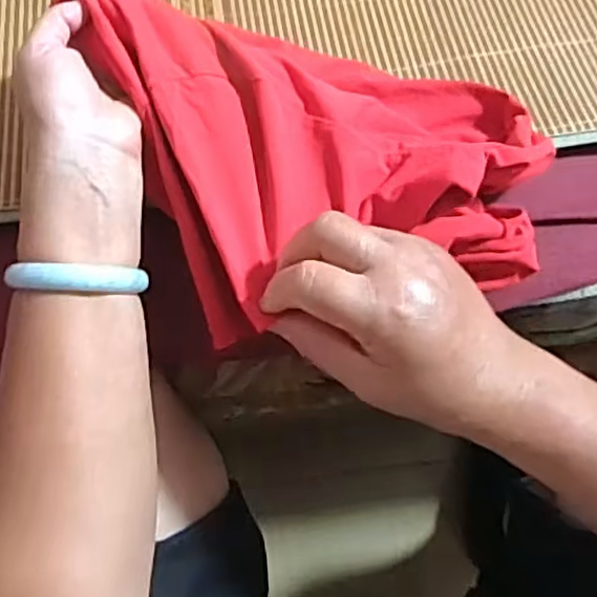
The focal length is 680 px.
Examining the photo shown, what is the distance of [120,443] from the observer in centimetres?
36.1

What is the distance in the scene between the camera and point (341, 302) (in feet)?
1.056

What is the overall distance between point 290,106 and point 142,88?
87mm

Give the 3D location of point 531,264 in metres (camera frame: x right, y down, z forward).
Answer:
(0.135, -0.025, 0.417)

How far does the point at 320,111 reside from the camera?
388 mm

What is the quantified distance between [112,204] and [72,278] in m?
0.045

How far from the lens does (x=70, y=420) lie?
350mm

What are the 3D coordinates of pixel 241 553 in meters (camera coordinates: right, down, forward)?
(-0.041, 0.159, 0.509)

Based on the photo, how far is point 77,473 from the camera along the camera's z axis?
1.153ft

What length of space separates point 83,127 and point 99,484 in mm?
177

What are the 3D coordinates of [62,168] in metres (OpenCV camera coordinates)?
(-0.124, -0.069, 0.342)

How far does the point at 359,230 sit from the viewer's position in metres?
0.332

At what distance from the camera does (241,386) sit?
1.849 feet

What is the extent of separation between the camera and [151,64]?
36.5 centimetres

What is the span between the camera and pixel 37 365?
1.141 feet

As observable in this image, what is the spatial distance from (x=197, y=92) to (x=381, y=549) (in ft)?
2.020
